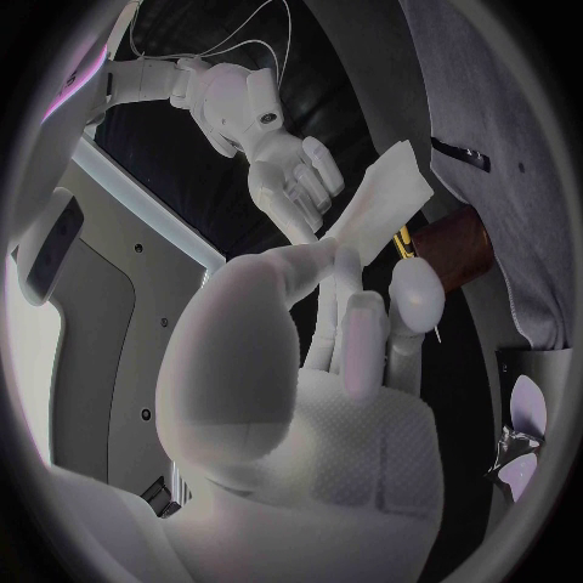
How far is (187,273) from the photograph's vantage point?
120.4 centimetres

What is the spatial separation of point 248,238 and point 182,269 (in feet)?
1.946

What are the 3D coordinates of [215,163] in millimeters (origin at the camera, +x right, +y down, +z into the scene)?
(-490, -650, 852)

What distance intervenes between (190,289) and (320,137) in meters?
1.275

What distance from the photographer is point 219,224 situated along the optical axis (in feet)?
3.906

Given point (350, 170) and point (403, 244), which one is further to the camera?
point (350, 170)

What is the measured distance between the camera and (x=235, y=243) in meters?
1.333

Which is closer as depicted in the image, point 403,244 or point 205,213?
point 403,244

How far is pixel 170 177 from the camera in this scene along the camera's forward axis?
0.915m

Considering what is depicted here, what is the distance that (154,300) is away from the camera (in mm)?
1024

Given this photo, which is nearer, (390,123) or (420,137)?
(420,137)

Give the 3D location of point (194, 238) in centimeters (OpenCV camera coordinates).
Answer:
(-84.8, -37.1, 124.7)

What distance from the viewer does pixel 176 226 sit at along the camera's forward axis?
116.1 cm

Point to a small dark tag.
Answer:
[462,154]

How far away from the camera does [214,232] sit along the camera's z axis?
1.257 meters

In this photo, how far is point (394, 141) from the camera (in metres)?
0.302

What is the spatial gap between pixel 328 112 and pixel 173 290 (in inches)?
56.90

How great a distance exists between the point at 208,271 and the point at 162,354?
2.205 ft
